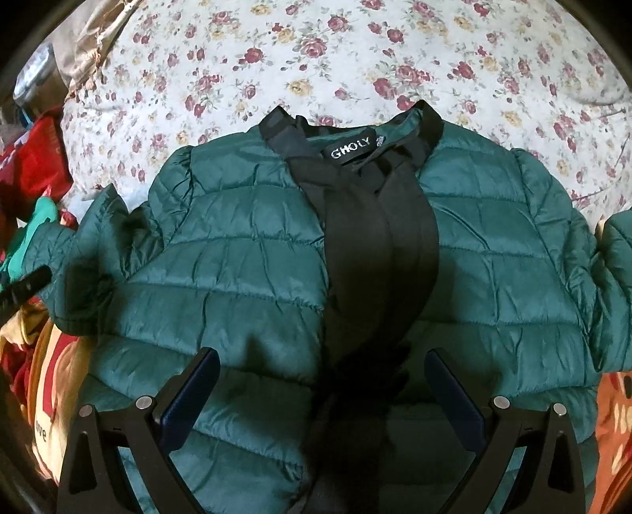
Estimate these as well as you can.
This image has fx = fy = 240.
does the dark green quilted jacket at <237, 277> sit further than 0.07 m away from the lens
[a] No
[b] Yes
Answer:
[b] Yes
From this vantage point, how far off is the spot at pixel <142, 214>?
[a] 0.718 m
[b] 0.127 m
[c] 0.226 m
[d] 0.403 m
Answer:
[c] 0.226 m
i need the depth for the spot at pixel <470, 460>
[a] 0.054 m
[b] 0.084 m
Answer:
[b] 0.084 m
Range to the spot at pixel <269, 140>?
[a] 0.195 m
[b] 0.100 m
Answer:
[a] 0.195 m
